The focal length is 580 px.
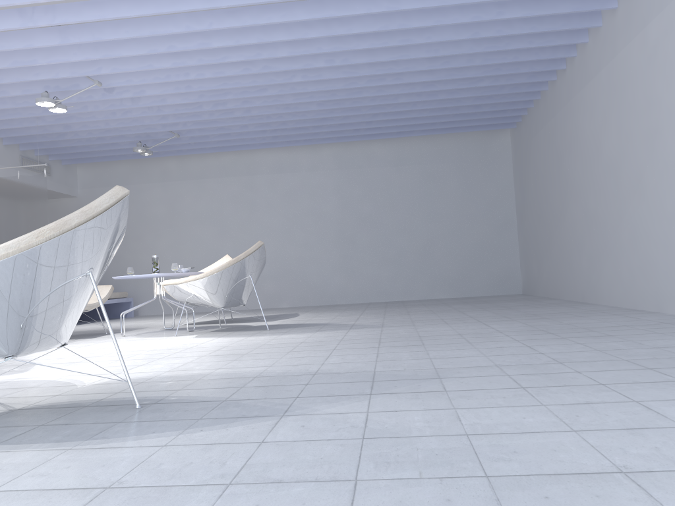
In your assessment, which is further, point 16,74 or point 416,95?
point 416,95

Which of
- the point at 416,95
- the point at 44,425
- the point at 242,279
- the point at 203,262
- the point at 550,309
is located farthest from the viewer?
the point at 203,262

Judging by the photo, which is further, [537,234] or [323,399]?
[537,234]

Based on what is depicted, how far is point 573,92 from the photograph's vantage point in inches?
234

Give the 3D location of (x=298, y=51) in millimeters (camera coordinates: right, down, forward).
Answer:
(-357, -1840, 5325)

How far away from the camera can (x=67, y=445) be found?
1528mm

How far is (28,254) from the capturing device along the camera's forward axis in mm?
1692

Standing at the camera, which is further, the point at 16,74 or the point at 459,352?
the point at 16,74

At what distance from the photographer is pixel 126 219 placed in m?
2.09

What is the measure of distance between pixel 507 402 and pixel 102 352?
9.82ft

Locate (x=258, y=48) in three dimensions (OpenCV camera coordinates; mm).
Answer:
(-722, -1876, 5358)

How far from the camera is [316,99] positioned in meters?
6.72

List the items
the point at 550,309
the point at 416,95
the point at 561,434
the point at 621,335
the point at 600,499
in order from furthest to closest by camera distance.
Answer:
the point at 416,95 > the point at 550,309 > the point at 621,335 > the point at 561,434 > the point at 600,499

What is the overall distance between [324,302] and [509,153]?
366cm

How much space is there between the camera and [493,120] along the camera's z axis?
8.26m

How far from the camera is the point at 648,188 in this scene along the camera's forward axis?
4.40m

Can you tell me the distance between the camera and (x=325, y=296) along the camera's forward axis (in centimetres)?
918

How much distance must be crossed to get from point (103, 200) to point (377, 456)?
4.05 feet

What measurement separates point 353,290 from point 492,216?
95.6 inches

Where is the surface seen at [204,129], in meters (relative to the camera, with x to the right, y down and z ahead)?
(-1.81, -1.67, 7.91)

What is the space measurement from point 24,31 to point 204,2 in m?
1.67

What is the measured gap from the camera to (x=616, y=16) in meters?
4.78

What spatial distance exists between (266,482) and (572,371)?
142cm
